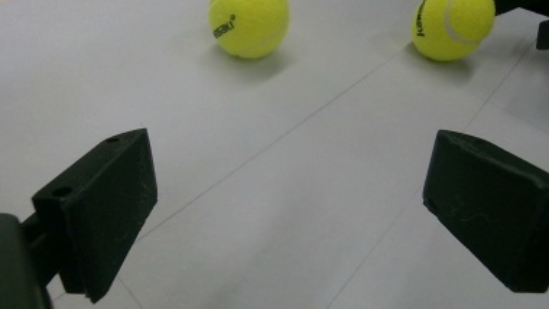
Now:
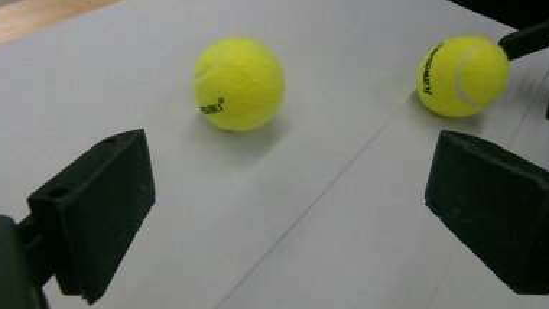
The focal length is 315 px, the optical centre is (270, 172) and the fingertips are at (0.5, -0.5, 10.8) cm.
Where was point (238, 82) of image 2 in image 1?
[248, 0]
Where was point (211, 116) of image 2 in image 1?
[222, 37]
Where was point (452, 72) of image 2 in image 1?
[442, 11]
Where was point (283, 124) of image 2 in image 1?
[287, 58]
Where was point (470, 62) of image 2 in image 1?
[458, 1]
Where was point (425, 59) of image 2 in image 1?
[418, 6]
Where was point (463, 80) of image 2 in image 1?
[451, 17]
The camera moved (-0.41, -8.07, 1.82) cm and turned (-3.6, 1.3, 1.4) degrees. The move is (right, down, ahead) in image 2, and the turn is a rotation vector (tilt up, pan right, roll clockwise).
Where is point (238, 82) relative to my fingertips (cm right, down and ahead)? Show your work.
Match in image 1: (248, 0)
Lens distortion: small
With the camera's turn undone = (248, 0) rotated by (3.6, -1.3, -1.4) degrees = (235, -26)
Shift in y = -26 - 82 = -108 px
Pixels from centre = -26 - 172 = -198 px
Depth = (focal length * move down - pixels from centre * move ahead) / shift = (315 * (-8.07) - (-198) * 1.82) / (-108) = (-2542.05 - (-360.36)) / (-108) = -2181.69 / (-108) = 20.2 cm
Right of the camera = (x - centre x) * depth / focal length = (238 - 270) * 20.2 / 315 = -2.1 cm
Down from the camera = (y - centre y) * depth / focal length = (82 - 172) * 20.2 / 315 = -5.8 cm
Offset = (right, down, depth) - fingertips = (-2.1, -5.8, 20.2) - (0.5, -0.5, 10.8) = (-2.6, -5.3, 9.4) cm
Between the fingers? no
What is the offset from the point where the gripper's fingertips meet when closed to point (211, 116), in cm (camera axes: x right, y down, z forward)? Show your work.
Match in image 1: (222, 37)
Lens distortion: small
With the camera's turn undone = (222, 37) rotated by (3.6, -1.3, -1.4) degrees = (209, 14)
Shift in y = 14 - 116 = -102 px
Pixels from centre = 14 - 172 = -158 px
Depth = (focal length * move down - pixels from centre * move ahead) / shift = (315 * (-8.07) - (-158) * 1.82) / (-102) = (-2542.05 - (-287.56)) / (-102) = -2254.49 / (-102) = 22.1 cm
Right of the camera = (x - centre x) * depth / focal length = (211 - 270) * 22.1 / 315 = -4.1 cm
Down from the camera = (y - centre y) * depth / focal length = (116 - 172) * 22.1 / 315 = -3.9 cm
Offset = (right, down, depth) - fingertips = (-4.1, -3.9, 22.1) - (0.5, -0.5, 10.8) = (-4.6, -3.4, 11.3) cm
Between the fingers? no
